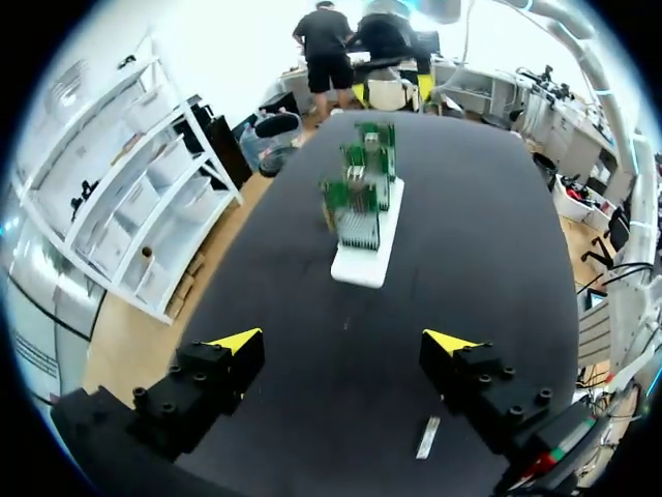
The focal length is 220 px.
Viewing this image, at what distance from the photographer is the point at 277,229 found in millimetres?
398

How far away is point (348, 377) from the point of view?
23.9cm

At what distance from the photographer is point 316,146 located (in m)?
0.555

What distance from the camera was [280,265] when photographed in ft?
1.150

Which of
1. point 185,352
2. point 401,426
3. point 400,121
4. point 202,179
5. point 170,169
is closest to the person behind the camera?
point 185,352

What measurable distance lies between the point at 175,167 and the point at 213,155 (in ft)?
1.094

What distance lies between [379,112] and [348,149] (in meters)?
0.538

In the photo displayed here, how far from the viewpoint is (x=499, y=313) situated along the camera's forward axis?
242mm

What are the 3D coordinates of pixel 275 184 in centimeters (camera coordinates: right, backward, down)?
(-15.5, -48.2, -16.2)

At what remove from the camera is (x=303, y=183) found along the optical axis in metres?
0.465

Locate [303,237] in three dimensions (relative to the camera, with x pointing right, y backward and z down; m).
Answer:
(-0.065, -0.375, -0.027)

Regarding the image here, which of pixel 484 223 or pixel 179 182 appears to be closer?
pixel 484 223

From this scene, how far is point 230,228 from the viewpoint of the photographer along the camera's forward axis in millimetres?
1570

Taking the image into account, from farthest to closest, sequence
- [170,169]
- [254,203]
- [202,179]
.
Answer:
1. [254,203]
2. [202,179]
3. [170,169]

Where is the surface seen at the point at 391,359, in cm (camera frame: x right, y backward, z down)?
(6.3, -24.3, 13.2)

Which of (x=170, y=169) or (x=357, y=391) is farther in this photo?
(x=170, y=169)

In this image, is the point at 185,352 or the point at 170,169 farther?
the point at 170,169

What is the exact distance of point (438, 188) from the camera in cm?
38.9

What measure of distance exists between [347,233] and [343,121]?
53.9 cm

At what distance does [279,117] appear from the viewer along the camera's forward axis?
1.228 meters

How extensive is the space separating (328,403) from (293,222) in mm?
312

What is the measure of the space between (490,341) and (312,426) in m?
0.256

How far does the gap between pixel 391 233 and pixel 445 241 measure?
0.090m
